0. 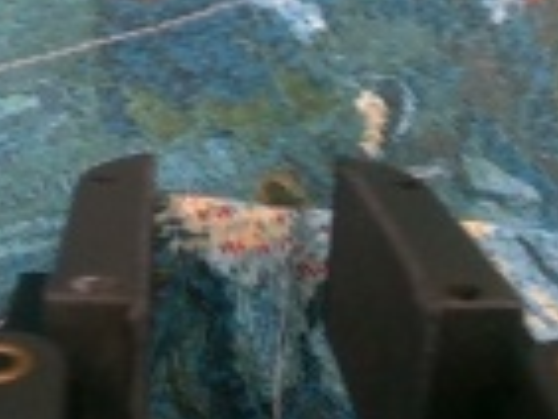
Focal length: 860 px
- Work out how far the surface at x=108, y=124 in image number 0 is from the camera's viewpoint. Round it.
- 11 cm
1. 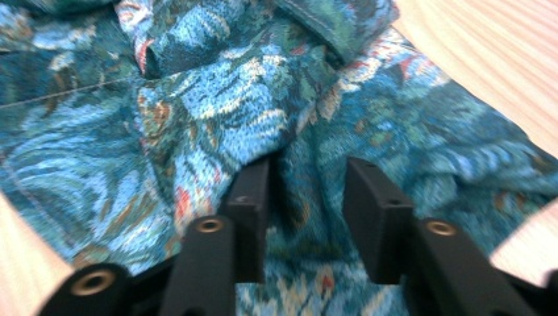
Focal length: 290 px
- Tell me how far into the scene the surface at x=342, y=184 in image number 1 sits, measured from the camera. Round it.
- 11 cm
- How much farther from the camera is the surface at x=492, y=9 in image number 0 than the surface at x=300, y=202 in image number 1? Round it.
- 3 cm
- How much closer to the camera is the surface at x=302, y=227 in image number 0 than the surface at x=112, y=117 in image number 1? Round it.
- 3 cm
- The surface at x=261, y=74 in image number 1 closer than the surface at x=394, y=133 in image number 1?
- yep
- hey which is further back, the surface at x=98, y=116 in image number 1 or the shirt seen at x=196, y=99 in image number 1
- the surface at x=98, y=116 in image number 1
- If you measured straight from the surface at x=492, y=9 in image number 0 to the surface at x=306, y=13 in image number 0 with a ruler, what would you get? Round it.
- 3 cm
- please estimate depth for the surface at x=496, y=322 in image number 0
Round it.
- 7 cm
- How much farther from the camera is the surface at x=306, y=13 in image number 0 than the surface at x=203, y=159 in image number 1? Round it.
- 3 cm
